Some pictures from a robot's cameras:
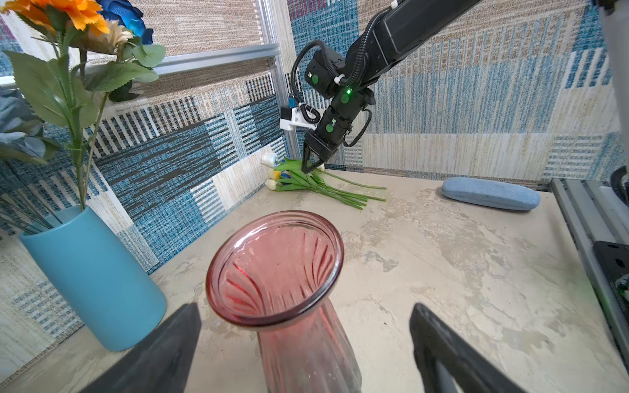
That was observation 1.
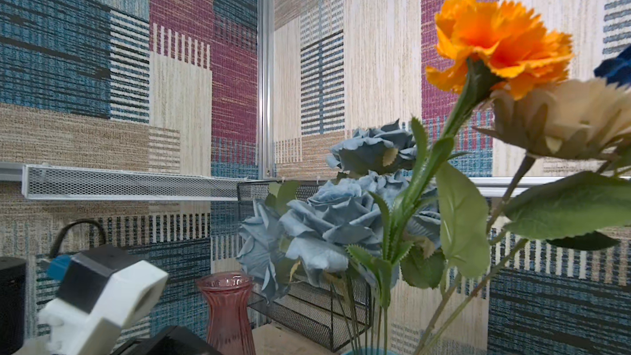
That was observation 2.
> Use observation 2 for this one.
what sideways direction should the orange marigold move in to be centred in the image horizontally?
Left
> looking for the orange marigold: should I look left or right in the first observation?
Left
